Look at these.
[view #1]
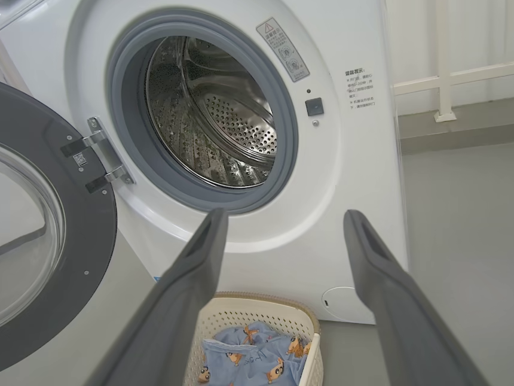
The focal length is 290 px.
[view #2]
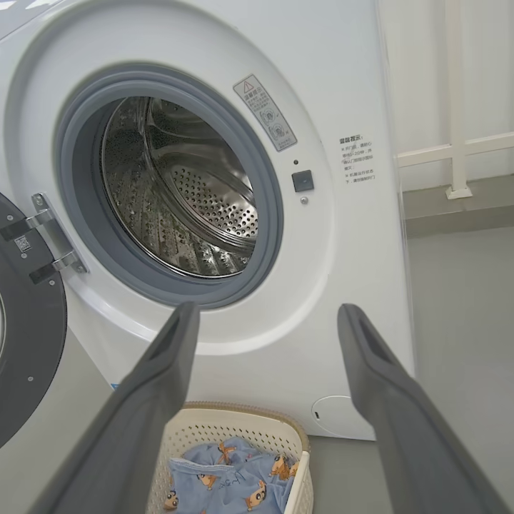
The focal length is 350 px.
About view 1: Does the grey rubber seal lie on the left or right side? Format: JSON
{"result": "left"}
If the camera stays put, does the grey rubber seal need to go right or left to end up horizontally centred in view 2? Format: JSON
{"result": "right"}
